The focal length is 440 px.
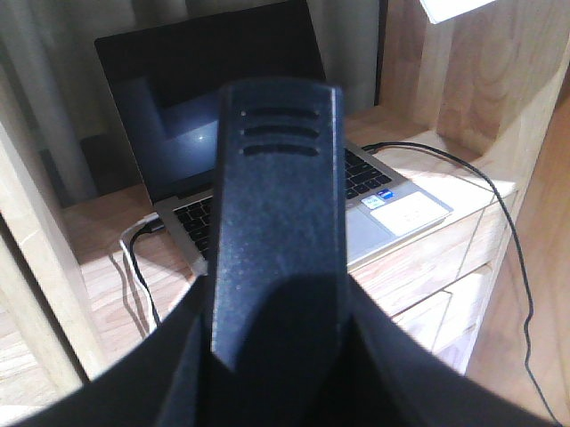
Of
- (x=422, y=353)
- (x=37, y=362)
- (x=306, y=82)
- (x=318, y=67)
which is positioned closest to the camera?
(x=422, y=353)

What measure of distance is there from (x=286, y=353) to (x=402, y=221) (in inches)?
18.16

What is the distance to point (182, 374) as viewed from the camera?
0.260ft

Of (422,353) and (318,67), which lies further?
(318,67)

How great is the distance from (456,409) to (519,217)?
26.94 inches

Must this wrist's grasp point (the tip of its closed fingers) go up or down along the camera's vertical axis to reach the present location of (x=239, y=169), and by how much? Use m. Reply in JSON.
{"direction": "up", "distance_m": 0.036}

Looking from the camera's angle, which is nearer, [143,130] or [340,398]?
[340,398]

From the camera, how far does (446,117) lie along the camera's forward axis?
0.69 metres

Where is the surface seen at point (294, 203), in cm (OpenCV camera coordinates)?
(0.4, 0.2, 9.9)

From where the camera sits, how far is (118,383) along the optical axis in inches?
2.80

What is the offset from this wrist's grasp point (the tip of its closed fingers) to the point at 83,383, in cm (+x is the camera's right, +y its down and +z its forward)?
(-16.5, 13.3, 25.8)

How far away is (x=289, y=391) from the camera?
91mm

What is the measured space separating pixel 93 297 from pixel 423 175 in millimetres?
455

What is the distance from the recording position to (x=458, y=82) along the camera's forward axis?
2.135 ft

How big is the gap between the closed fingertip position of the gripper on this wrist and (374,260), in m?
0.41

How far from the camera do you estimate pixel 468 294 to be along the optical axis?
701 mm

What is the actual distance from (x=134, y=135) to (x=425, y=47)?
0.46 m

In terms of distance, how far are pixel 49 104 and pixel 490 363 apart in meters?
0.88

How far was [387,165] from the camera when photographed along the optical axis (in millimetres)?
650

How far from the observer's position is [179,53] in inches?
22.89

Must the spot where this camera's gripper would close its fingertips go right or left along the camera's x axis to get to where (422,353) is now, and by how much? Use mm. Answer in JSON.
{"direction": "right", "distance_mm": 28}

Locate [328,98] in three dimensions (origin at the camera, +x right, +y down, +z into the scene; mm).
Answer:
(13, -23, 104)

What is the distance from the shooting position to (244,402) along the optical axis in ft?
0.30

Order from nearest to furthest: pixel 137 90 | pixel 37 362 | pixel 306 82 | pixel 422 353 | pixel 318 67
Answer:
pixel 422 353, pixel 306 82, pixel 37 362, pixel 137 90, pixel 318 67

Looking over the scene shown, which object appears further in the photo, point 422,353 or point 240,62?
point 240,62

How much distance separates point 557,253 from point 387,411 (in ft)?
2.25

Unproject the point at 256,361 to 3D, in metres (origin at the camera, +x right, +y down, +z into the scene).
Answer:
(-0.004, 0.035, 0.092)
